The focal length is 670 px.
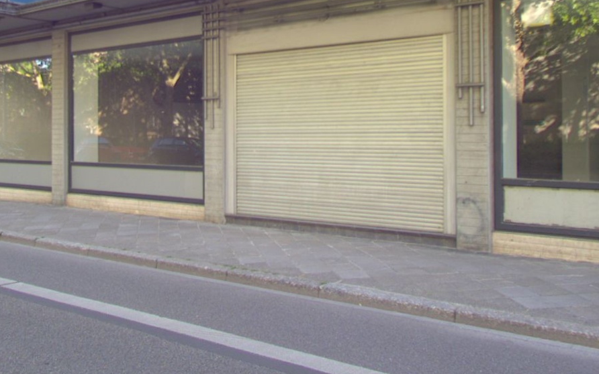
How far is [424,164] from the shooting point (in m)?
8.76

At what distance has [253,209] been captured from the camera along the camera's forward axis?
33.5 ft

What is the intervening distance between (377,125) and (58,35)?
6.93 m

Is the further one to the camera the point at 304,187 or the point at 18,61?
the point at 18,61

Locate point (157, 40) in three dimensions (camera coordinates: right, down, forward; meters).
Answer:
(-2.42, -2.44, 11.13)

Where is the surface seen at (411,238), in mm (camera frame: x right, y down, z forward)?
(1376, 610, 8858)

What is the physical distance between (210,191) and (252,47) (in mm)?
2293

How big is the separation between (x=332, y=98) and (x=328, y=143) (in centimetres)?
60

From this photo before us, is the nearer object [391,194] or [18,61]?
[391,194]

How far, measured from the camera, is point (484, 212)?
8.34 meters

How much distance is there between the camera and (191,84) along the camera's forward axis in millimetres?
21457

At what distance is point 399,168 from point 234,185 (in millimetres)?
2703

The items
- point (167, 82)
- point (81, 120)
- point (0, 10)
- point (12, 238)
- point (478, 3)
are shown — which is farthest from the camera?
point (167, 82)

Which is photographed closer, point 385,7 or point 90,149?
point 385,7

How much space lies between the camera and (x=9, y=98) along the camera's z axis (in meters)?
15.7

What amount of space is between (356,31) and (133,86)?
11.6 metres

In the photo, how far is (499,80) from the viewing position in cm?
819

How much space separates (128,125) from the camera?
19163 mm

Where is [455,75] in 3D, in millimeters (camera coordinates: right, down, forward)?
(1859, -1332, 8428)

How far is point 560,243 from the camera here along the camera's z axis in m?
8.00

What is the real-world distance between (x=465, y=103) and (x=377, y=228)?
6.30 feet

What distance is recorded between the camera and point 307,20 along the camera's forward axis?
9.46m

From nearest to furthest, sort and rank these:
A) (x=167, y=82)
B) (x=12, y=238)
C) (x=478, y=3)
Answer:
(x=478, y=3)
(x=12, y=238)
(x=167, y=82)
